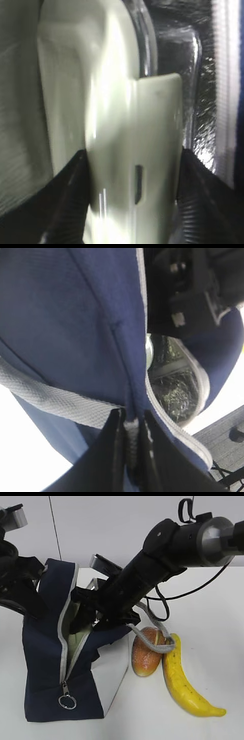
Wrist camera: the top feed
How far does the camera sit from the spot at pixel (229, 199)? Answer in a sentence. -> The range from the camera to the spot at pixel (229, 199) is 7.6cm.
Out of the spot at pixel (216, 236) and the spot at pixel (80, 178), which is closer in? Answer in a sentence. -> Weighing the spot at pixel (216, 236) against the spot at pixel (80, 178) for camera distance, the nearer is the spot at pixel (216, 236).
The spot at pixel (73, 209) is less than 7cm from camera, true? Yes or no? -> No.
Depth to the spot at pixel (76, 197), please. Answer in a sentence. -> The camera is separated from the spot at pixel (76, 197) by 8.9cm.
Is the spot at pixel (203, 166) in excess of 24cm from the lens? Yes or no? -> No.
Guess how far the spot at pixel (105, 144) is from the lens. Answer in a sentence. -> The camera sees the spot at pixel (105, 144) at a depth of 9.2cm.
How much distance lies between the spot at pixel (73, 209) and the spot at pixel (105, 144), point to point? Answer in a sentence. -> From the spot at pixel (73, 209) to the spot at pixel (105, 144) it is 2.4cm.
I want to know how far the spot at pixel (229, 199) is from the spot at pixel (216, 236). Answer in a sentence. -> In the real scene, the spot at pixel (229, 199) and the spot at pixel (216, 236) are separated by 1.5cm, point to point.
